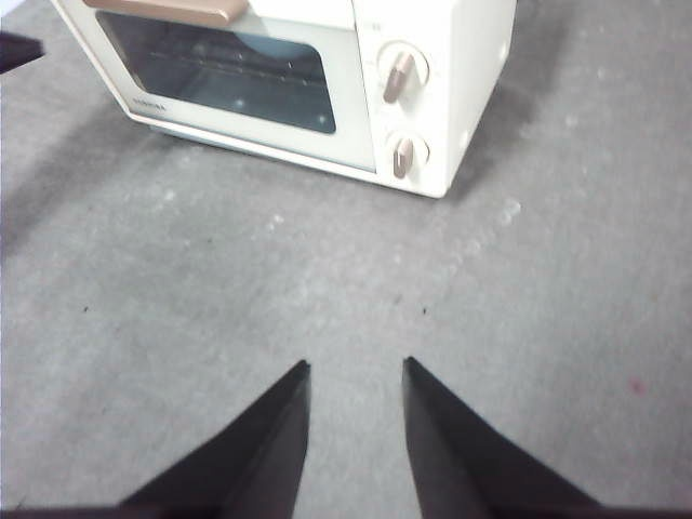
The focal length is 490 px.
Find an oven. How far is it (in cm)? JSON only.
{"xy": [324, 76], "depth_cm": 37.0}
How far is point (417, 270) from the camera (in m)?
0.419
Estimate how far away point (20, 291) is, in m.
0.459
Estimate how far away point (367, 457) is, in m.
0.342
